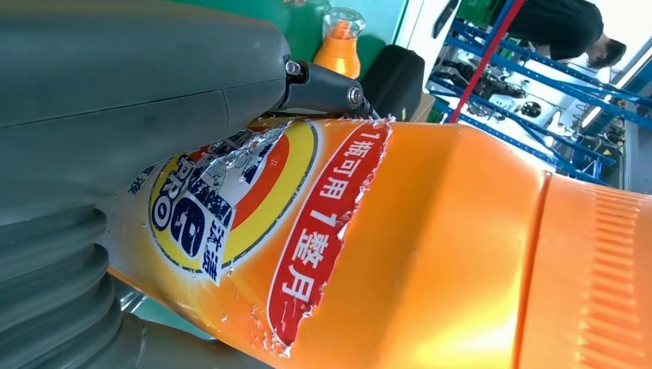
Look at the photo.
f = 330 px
| the point at column 378, row 103 z-depth | 67.6 centimeters |
| the point at column 339, row 64 z distance from camera | 46.9 centimeters |
| point-to-point distance the point at column 339, row 64–the point at column 378, row 103 | 22.5 centimeters |
